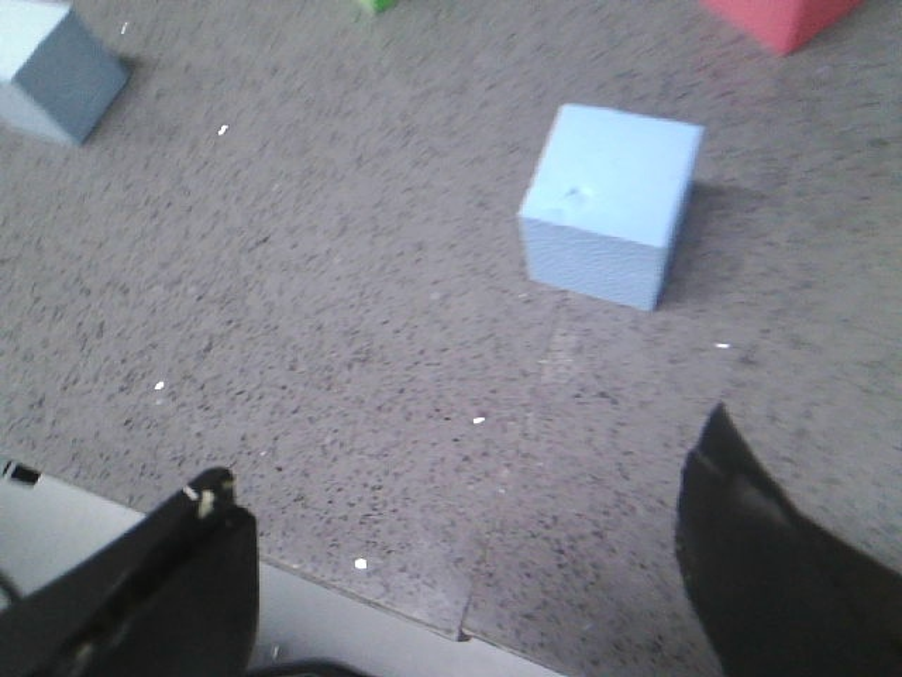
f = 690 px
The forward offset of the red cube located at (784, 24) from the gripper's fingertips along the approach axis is 29 cm.
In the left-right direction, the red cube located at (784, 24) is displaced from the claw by 17 cm to the right.
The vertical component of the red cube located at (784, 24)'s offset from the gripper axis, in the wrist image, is 9 cm up.
